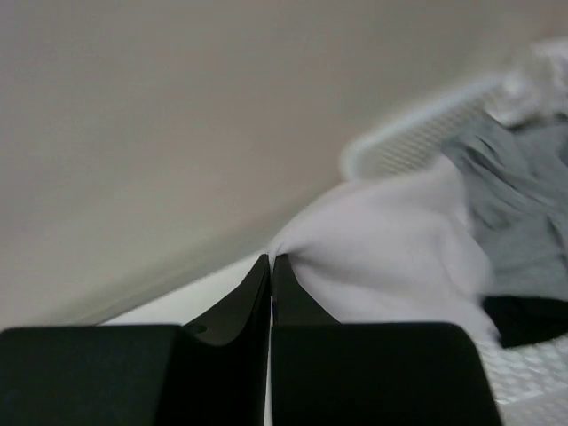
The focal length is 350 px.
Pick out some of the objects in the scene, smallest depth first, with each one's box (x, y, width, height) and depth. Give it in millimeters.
- white plastic basket: [340, 75, 228, 351]; 352 mm
- black cloth: [483, 296, 85, 52]; 364 mm
- gray cloth: [442, 116, 126, 185]; 378 mm

